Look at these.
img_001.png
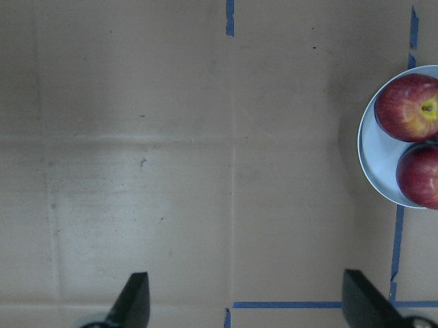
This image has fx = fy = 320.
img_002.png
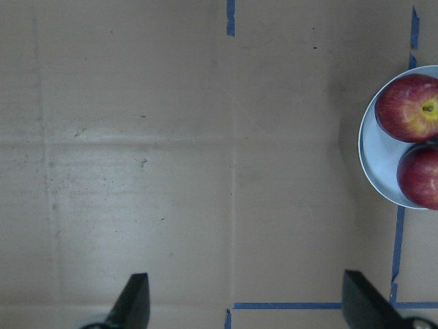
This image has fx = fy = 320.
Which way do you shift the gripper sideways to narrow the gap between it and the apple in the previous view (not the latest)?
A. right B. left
A

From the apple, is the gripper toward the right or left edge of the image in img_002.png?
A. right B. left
B

